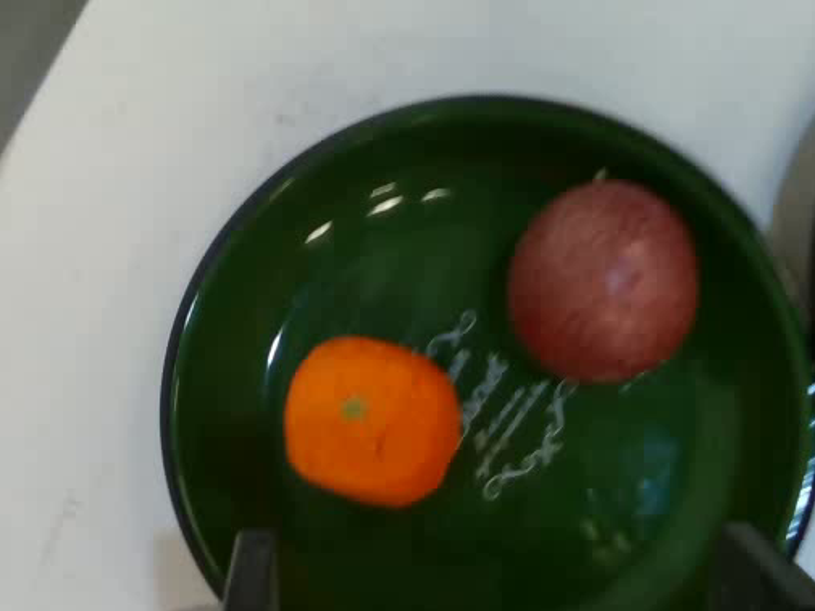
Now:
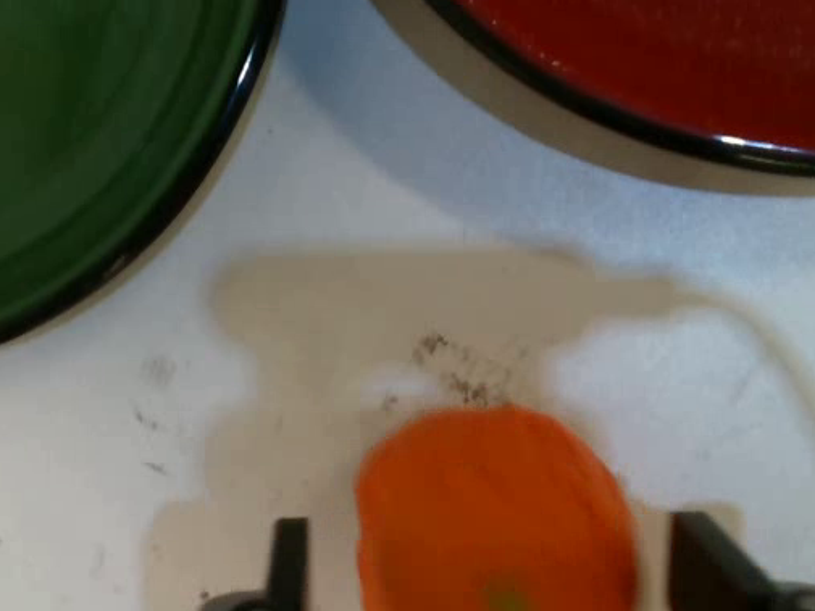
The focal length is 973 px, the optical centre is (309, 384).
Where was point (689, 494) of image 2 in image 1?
out of view
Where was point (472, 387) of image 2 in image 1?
out of view
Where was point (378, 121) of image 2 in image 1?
out of view
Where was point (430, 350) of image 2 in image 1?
out of view
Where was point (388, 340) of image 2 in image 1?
out of view
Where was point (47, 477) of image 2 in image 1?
out of view
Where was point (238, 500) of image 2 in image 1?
out of view
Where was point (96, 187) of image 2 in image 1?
out of view
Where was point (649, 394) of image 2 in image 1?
out of view
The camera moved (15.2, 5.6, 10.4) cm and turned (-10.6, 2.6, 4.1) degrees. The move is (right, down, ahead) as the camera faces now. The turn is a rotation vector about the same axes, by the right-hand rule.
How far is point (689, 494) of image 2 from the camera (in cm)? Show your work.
Match in image 1: out of view, so can't triangulate
Depth by eye ~ 23.3 cm
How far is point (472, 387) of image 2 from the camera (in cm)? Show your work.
Match in image 1: out of view, so can't triangulate
Depth by eye ~ 24.1 cm
